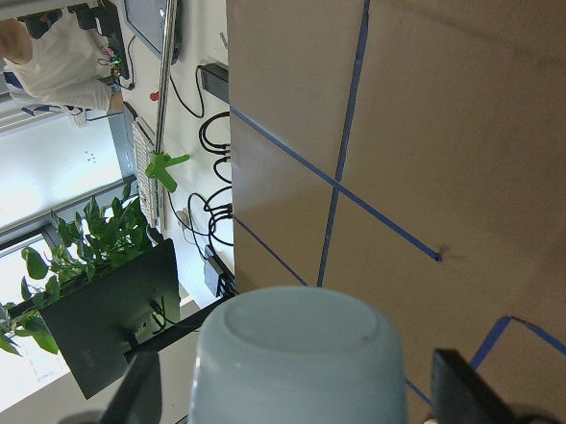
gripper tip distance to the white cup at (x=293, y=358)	2 in
